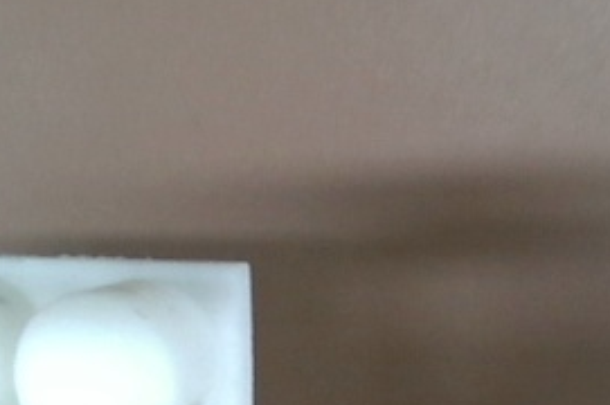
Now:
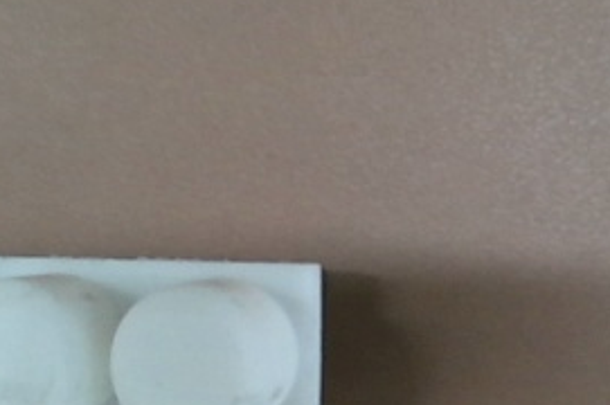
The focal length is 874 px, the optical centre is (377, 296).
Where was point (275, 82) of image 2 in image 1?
[156, 240]
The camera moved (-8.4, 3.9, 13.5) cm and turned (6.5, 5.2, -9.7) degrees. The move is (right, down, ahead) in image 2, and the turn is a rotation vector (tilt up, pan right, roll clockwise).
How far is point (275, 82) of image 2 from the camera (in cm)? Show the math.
Match in image 1: (156, 240)
Lens distortion: small
Corrected for the turn = (156, 240) rotated by (-6.5, -5.2, 9.7) degrees = (75, 295)
Parallax in y = 295 - 82 = 213 px
Pixels from centre = 295 - 296 = -1 px
Depth = (focal length * move down - pixels from centre * move ahead) / parallax = (874 * 3.9 - (-1) * 13.5) / 213 = (3408.6 - (-13.5)) / 213 = 3422.1 / 213 = 16.1 cm
